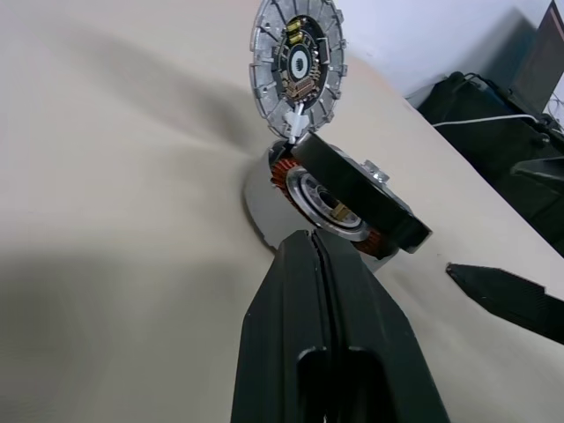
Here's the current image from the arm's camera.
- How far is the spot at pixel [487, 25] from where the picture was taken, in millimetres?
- 948 millimetres
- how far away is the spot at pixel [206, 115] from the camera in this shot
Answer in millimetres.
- 238 millimetres
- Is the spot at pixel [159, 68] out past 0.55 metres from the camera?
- no
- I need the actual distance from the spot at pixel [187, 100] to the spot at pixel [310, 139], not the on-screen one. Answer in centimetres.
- 12 centimetres
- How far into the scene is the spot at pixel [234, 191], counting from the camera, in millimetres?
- 199 millimetres
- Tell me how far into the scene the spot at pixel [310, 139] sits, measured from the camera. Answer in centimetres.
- 16 centimetres
